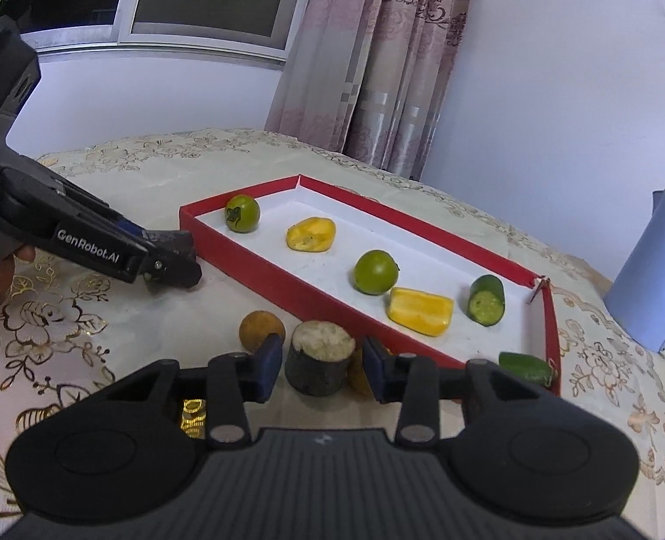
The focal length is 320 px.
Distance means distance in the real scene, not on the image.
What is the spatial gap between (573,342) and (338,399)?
10.78 inches

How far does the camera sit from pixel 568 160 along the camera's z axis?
0.857 metres

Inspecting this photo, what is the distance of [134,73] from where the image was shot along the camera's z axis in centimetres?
70.8

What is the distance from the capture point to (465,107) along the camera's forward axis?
3.720 feet

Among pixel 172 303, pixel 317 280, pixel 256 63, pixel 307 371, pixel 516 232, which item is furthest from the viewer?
pixel 256 63

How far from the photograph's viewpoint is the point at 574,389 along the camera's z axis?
8.32 inches

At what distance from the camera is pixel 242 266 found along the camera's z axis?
0.744 feet

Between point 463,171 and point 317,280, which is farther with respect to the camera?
point 463,171

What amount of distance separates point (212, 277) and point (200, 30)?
0.965 m

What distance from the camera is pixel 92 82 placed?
0.641 meters

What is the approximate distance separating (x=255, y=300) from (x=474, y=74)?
4.369 feet

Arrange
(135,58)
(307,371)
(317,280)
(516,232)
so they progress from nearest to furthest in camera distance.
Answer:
(307,371)
(317,280)
(516,232)
(135,58)

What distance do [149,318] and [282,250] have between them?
0.455 feet

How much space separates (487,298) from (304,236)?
16.9 cm

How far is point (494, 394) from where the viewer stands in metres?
0.068

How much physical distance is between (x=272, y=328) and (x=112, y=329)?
3.93 inches

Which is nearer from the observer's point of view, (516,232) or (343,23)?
(516,232)

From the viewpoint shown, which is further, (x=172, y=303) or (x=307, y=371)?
(x=172, y=303)

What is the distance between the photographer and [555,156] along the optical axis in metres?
0.893

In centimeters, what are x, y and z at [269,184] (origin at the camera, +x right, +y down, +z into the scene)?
(-7.0, -9.5, 35.0)

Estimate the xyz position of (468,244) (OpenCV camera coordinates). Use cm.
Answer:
(14.6, -2.6, 32.7)

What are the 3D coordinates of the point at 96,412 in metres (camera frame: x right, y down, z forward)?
(-0.052, 0.032, 0.053)

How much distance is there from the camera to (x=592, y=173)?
0.797 meters
